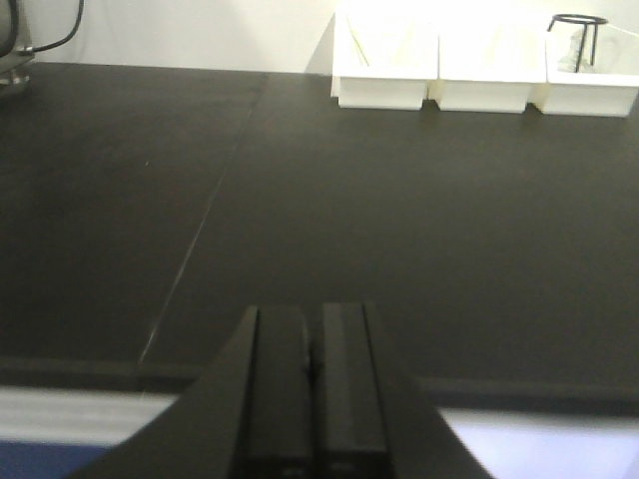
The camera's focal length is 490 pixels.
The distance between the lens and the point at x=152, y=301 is 37 centimeters.
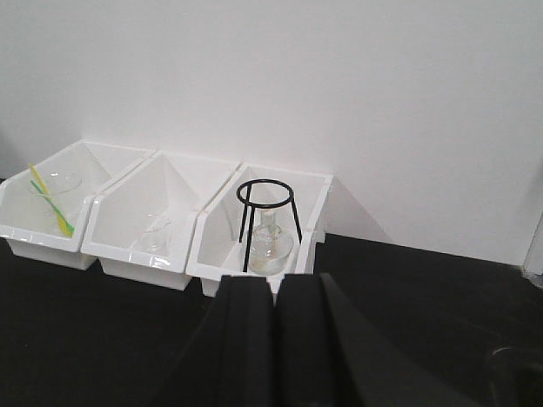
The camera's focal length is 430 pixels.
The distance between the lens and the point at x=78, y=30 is 70 centimeters.
